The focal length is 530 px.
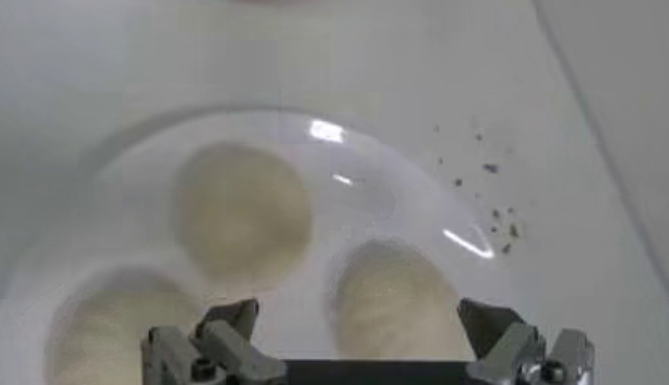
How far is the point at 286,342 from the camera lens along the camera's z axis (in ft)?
1.04

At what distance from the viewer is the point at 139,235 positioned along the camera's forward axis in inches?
11.73

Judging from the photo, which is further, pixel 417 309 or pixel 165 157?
pixel 417 309

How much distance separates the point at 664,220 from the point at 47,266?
1.601ft

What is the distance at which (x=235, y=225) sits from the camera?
0.33 m

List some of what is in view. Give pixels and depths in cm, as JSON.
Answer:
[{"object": "bun", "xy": [387, 300], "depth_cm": 35.1}]

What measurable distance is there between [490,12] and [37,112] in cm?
41.7

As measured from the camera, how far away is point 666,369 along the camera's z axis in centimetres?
43.2

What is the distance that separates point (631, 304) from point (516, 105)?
0.20 meters

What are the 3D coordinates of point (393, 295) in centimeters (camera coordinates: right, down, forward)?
(3.9, 6.8, 35.4)

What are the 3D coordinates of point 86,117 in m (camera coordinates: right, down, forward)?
(-0.153, -0.046, 0.325)

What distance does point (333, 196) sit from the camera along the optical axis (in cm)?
35.9

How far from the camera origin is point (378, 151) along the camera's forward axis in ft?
1.22

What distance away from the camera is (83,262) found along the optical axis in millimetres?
278

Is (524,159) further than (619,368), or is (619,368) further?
(524,159)

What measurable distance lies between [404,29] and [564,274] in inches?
9.73

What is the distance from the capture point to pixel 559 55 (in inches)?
21.41

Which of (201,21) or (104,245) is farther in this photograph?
(201,21)
